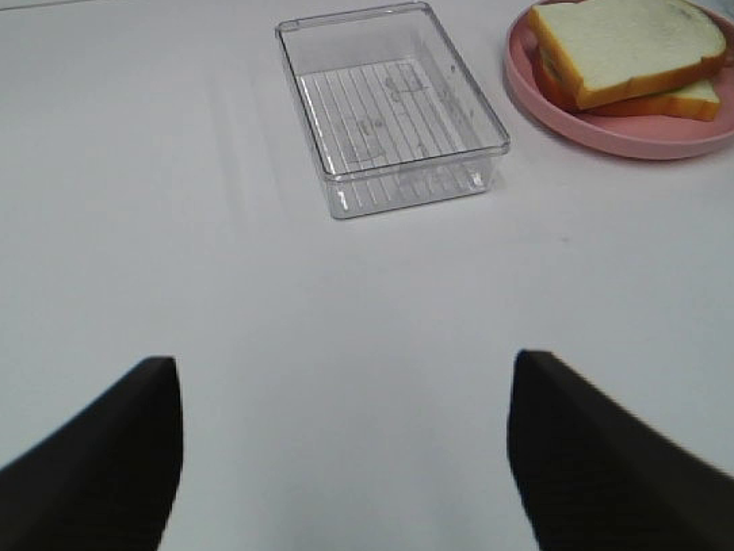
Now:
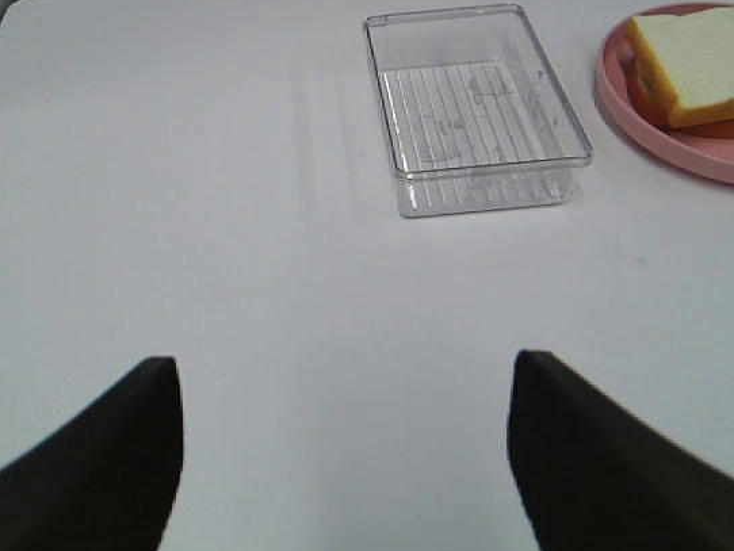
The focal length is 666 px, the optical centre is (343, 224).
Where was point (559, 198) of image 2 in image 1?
[483, 186]
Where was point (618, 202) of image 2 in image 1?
[537, 185]
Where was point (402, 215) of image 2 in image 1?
[335, 217]
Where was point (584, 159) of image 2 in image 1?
[502, 147]
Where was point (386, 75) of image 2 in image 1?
[303, 79]
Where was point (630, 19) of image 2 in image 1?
[531, 9]
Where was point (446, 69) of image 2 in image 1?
[361, 69]
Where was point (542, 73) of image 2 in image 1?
[454, 67]
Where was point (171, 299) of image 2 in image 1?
[104, 328]
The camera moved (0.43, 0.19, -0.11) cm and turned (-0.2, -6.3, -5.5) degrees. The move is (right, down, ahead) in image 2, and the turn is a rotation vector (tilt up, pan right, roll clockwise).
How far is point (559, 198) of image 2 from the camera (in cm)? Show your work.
In image 1: (483, 186)
Lens distortion: small
With the camera's turn undone = (483, 186) rotated by (0.2, 6.3, 5.5) degrees = (565, 200)
Parallax in x = 565 − 559 = 6 px, too small to triangulate
Estimated depth ≈ 48.2 cm
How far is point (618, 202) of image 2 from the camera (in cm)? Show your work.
In image 1: (537, 185)
Lens distortion: small
With the camera's turn undone = (537, 185) rotated by (0.2, 6.3, 5.5) degrees = (622, 204)
Parallax in x = 622 − 618 = 4 px, too small to triangulate
Estimated depth ≈ 48.2 cm
